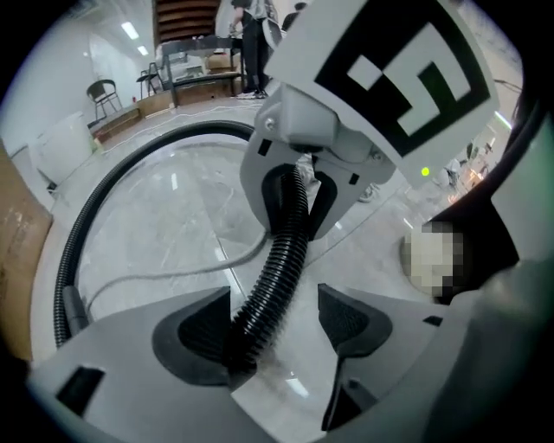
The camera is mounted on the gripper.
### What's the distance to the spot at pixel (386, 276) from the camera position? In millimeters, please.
155 millimeters

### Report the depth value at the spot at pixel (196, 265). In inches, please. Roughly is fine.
6 inches

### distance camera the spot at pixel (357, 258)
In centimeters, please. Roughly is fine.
17 centimeters

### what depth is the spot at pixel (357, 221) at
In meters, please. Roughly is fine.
0.22 meters

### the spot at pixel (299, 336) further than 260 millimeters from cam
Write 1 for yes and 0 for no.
0

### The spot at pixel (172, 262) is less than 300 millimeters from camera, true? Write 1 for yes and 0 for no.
1

